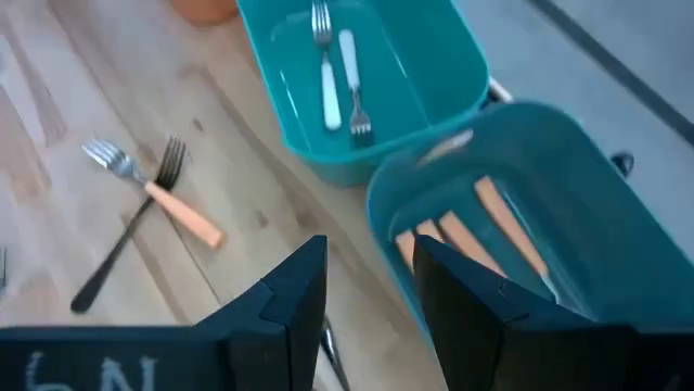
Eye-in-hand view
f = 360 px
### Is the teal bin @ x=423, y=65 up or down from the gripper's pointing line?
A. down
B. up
B.

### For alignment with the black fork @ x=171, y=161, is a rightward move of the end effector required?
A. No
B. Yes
A.

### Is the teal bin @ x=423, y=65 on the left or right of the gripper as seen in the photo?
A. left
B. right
B.

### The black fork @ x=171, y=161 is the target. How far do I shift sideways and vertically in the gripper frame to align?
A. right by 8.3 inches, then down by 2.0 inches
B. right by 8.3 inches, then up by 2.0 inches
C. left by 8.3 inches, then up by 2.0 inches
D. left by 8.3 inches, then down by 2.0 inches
D.

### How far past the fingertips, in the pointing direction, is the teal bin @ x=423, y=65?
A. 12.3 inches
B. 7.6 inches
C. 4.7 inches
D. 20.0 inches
A.

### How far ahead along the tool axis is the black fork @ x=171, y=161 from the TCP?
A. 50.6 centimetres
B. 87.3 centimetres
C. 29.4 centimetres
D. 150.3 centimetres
C.

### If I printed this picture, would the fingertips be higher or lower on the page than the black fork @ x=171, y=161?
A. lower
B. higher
A.

